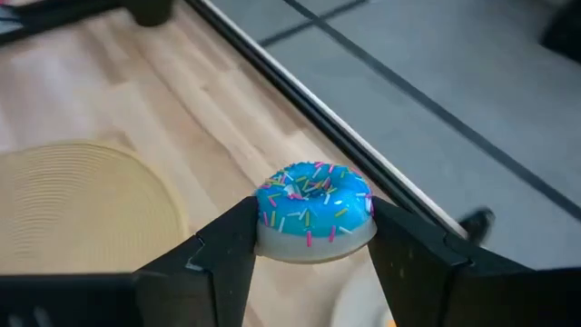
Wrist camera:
How far does the blue donut @ (315, 211) lie from the point of view of this shot? Report lengths in mm. Just the number.
Answer: 87
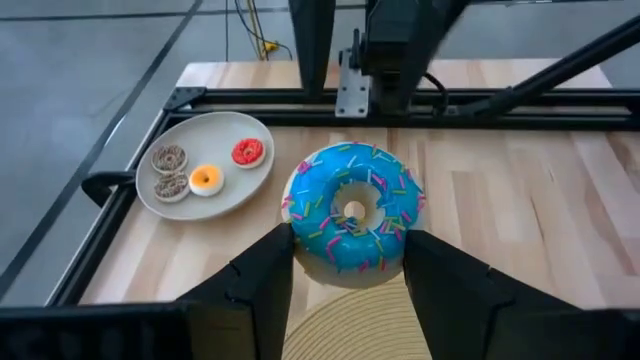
How far does the white plate @ (225, 135) lie from the point of view of this shot? Report lengths in mm. Just the number.
Answer: 508
